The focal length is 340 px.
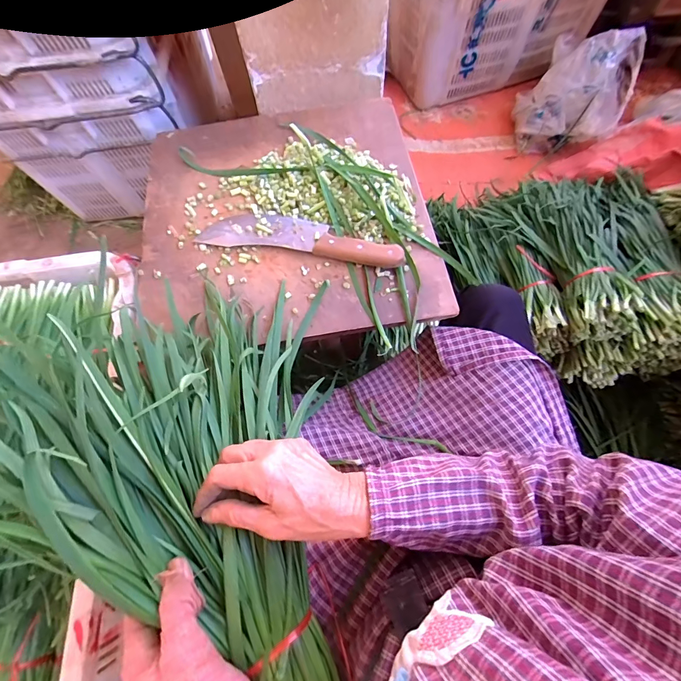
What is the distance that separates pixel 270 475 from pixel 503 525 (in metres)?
0.197

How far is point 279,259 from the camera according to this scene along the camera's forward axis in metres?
0.488

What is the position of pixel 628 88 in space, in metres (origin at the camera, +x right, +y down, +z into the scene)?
(0.760, -0.666, 0.904)

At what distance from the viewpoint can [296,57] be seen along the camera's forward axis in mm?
635

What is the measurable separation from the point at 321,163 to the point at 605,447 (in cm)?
74.4

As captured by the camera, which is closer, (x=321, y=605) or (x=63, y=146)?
(x=321, y=605)

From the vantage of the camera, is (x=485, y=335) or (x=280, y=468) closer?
(x=280, y=468)

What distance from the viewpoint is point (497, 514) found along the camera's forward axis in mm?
285

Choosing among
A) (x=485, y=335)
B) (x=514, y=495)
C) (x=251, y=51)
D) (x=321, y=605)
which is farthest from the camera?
(x=251, y=51)

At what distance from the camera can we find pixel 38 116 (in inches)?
27.92

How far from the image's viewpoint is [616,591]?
0.602 ft

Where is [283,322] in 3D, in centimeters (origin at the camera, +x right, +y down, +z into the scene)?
(-7.4, -2.4, 44.5)

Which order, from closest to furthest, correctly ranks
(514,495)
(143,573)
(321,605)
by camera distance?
(143,573)
(514,495)
(321,605)

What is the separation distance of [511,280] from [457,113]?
765 mm

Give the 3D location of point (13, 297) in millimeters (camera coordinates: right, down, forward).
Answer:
(-504, -66, 527)

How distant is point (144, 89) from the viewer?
699 mm

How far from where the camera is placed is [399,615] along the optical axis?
289mm

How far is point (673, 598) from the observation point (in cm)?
16.1

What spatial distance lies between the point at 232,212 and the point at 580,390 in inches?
30.36

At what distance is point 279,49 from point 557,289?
0.669 metres

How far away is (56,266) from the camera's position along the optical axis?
1.767ft

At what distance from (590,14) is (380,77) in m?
0.782

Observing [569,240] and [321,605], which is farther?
[569,240]
